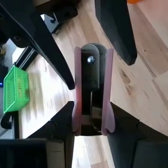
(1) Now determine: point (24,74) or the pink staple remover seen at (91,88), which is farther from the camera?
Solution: point (24,74)
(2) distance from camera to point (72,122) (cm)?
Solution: 8
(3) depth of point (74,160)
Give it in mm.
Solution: 328
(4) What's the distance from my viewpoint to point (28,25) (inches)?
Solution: 3
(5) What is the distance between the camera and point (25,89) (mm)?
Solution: 535
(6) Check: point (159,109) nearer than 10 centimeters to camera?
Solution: No.
